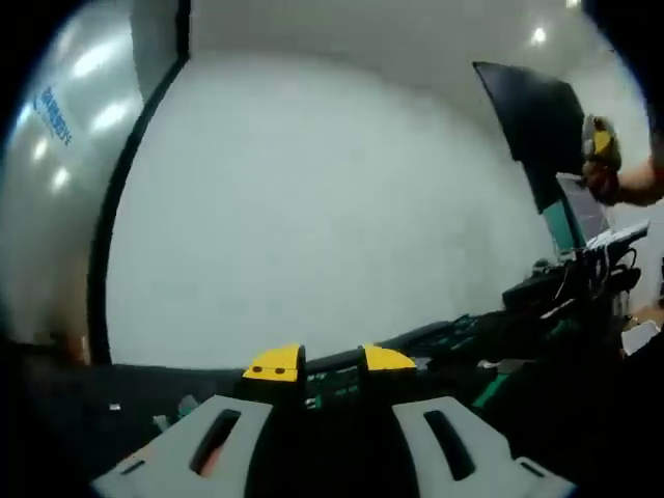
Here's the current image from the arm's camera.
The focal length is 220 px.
Depth estimate for pixel (157, 189), please. Use mm.
In camera coordinates, pixel (157, 189) has a depth of 537 millimetres.
the depth at pixel (166, 267), in mm?
From the viewpoint of this photo, pixel (166, 267) is 500 millimetres away.
How far is pixel (176, 198) from me, looking through this camera, in mm?
The camera is separated from pixel (176, 198) by 561 millimetres.
how far away is pixel (171, 177) from the camera in this shot
Use mm.
The distance from the camera to pixel (171, 177) is 567 millimetres.
What is the distance between pixel (480, 111) and pixel (271, 137), measured point to point, in mm?
Pixel (271, 137) lies at a distance from pixel (480, 111) of about 2146 millimetres.
Please compute the straight-line distance between pixel (176, 198) and pixel (157, 189). Use mm.
The vector from pixel (176, 198) to pixel (157, 189) has a length of 99 millimetres.
Estimate depth: pixel (271, 137). Use mm.
The distance from the camera to pixel (271, 137) is 754 millimetres.
What is the depth value of pixel (470, 103), in mm?
The camera sees pixel (470, 103) at a depth of 1504 millimetres.
